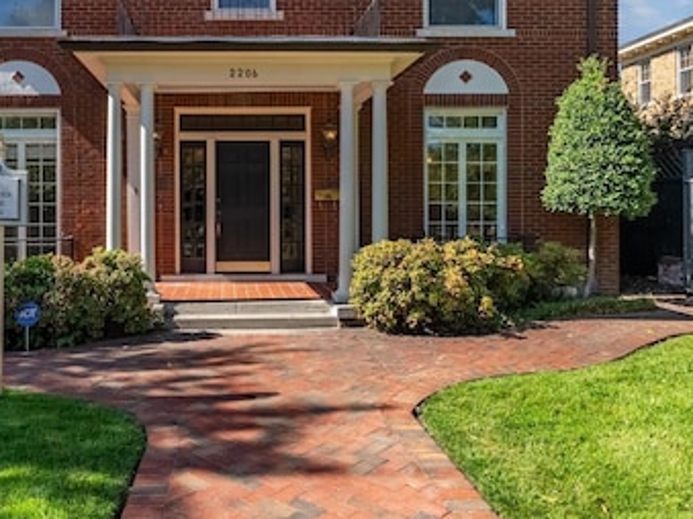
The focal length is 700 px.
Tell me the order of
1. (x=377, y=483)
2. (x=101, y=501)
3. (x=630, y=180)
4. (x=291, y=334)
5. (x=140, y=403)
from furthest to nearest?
(x=630, y=180)
(x=291, y=334)
(x=140, y=403)
(x=377, y=483)
(x=101, y=501)

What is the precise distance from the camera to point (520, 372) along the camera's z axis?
23.0 ft

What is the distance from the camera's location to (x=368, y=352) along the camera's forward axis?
7.79 metres

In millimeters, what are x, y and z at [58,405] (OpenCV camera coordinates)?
(-2232, 1138, 5188)

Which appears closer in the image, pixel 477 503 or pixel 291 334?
pixel 477 503

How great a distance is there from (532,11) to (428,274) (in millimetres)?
5338

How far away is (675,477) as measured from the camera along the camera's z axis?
4.53 metres

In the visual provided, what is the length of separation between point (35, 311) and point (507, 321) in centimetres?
567

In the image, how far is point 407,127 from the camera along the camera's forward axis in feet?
37.3

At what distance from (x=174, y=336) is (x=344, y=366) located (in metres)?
2.45

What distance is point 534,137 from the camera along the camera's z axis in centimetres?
1167

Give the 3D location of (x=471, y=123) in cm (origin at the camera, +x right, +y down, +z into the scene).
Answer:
(196, -223, 1165)

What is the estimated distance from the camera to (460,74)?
450 inches

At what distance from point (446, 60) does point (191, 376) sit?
23.4 feet

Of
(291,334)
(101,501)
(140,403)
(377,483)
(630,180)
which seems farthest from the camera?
(630,180)

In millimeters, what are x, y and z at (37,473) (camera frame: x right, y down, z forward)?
(-1788, 1243, 3887)

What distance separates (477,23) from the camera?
1149cm

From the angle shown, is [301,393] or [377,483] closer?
[377,483]

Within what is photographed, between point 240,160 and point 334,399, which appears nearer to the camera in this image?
point 334,399

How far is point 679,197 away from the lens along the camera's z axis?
12.6 m

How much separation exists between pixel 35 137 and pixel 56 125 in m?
0.39

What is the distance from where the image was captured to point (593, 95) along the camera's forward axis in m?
10.7

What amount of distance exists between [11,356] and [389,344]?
421cm
